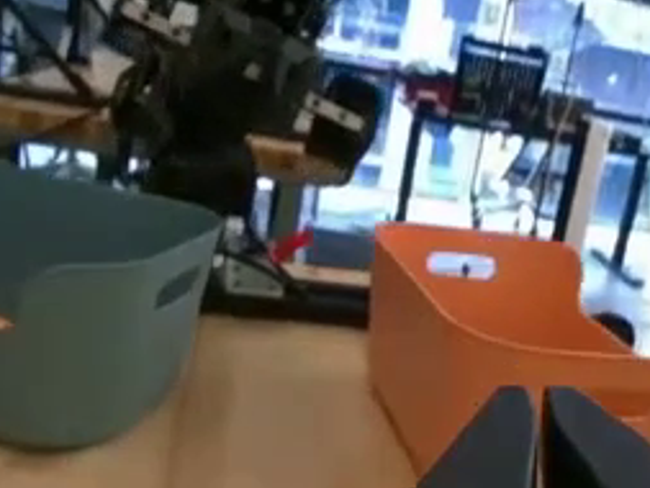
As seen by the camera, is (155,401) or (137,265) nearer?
(137,265)

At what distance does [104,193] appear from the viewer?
0.637 metres

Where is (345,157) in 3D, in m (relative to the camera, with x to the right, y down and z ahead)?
(0.017, -0.060, 0.603)

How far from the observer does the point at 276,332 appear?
743mm

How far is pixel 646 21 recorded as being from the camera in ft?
15.609

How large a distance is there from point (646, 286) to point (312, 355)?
14.912ft

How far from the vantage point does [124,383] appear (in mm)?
510

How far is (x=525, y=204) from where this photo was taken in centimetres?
513.2

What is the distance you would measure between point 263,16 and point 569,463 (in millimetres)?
557

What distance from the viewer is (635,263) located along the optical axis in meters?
5.075

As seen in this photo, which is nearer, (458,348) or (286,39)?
(458,348)

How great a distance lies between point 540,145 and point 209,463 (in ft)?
15.538

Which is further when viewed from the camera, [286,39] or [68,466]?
[286,39]

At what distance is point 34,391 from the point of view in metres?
0.485

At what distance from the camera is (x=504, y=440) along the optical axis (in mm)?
84

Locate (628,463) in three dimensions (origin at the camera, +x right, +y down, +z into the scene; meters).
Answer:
(0.029, 0.021, 0.077)

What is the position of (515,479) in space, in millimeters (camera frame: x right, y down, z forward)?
(18, 22, 75)

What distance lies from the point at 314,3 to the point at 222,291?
0.923ft

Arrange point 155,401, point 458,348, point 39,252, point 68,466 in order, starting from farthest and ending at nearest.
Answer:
1. point 39,252
2. point 155,401
3. point 68,466
4. point 458,348

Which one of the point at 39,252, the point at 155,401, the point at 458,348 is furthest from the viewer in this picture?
the point at 39,252

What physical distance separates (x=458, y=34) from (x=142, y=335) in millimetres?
4621

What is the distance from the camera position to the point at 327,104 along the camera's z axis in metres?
0.603

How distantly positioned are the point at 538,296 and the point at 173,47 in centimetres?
34.9
